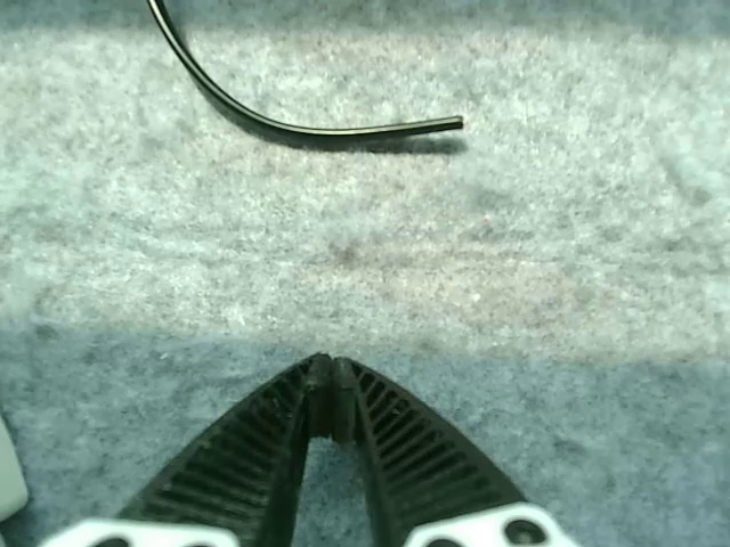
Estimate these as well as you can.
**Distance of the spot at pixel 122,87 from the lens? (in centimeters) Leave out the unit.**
15.7

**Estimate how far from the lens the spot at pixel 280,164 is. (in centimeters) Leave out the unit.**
14.9

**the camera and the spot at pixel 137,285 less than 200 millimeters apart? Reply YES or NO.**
YES

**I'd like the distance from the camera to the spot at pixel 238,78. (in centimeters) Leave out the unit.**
15.5

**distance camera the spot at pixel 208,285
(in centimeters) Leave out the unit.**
14.5

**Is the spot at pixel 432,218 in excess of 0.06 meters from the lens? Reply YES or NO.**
YES

